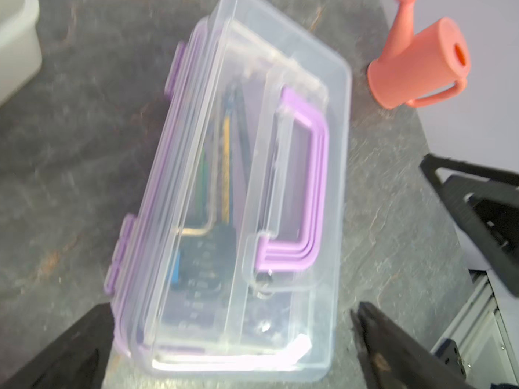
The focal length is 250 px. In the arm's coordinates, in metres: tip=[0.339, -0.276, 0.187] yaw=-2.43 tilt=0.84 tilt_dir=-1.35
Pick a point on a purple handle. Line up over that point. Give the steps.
Purple handle: pixel (282, 255)
Spot straight below the gripper: (145, 273)
Gap right in the picture ≈ 0.070 m
Gap up in the picture ≈ 0.019 m
Picture right, in the arm's axes = (cos(yaw), sin(yaw)) = (cos(-2.43), sin(-2.43)) = (-0.757, -0.653)
Picture up, in the arm's axes = (-sin(yaw), cos(yaw)) = (0.653, -0.757)
Move = gap right × picture right + gap up × picture up = 0.070 × (-0.757, -0.653) + 0.019 × (0.653, -0.757) = (-0.041, -0.060) m
Goal = tip + move = (0.339, -0.276) + (-0.041, -0.060) = (0.298, -0.336) m
Length of the move = √((-0.041)² + (-0.060)²) = 0.073 m
Lined up already (within 0.02 m)? 0.073 ≥ 0.02, so no
